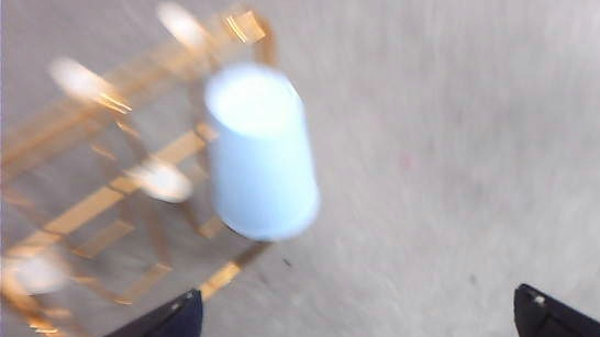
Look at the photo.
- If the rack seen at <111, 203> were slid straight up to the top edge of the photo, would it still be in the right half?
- no
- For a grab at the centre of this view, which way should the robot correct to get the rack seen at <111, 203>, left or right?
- left
